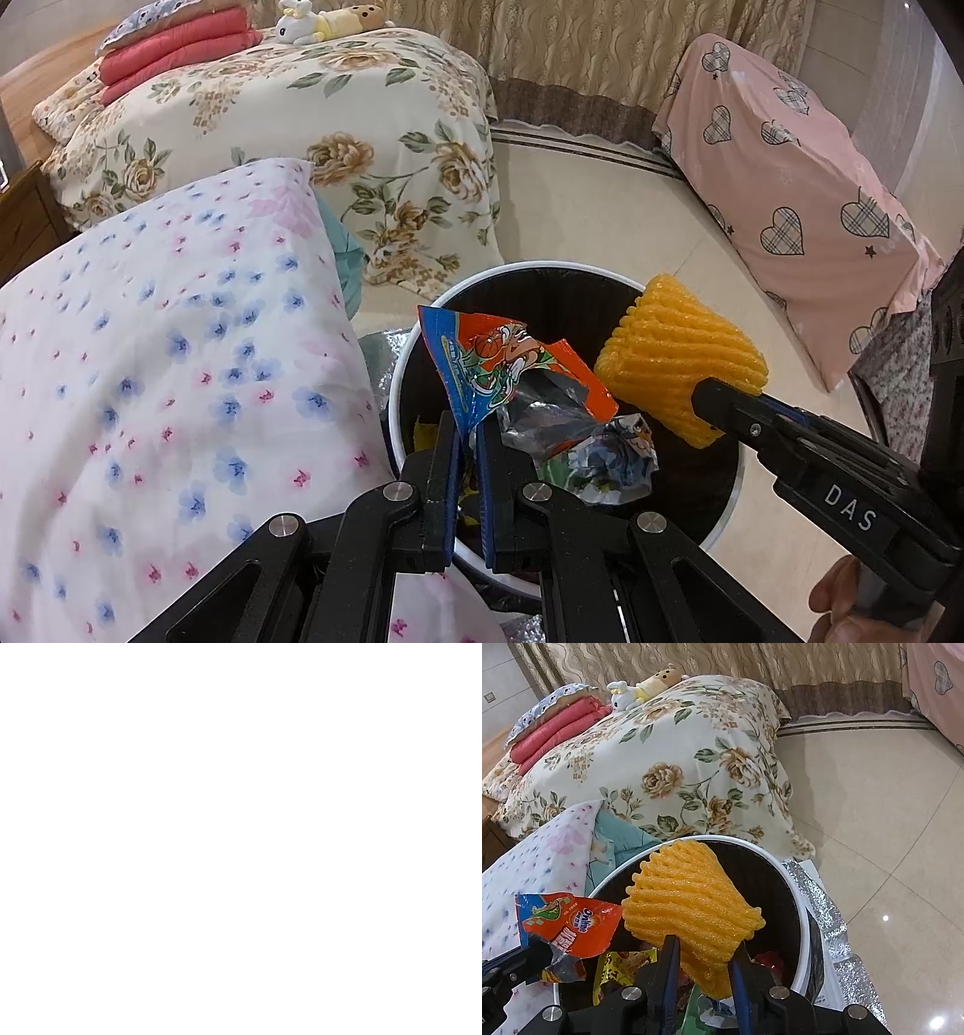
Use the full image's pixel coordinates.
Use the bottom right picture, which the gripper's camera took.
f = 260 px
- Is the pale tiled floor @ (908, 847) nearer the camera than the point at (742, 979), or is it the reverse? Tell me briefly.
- the point at (742, 979)
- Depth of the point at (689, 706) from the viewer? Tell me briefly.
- It's roughly 741 millimetres from the lens.
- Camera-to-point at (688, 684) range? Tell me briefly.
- It's 972 millimetres away.
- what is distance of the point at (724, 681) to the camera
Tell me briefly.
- Estimated at 1033 millimetres.
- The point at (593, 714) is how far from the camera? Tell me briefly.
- Roughly 1163 millimetres.
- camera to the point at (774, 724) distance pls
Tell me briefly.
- Depth: 1220 millimetres.
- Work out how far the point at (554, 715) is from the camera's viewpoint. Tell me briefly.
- It's roughly 1069 millimetres from the lens.
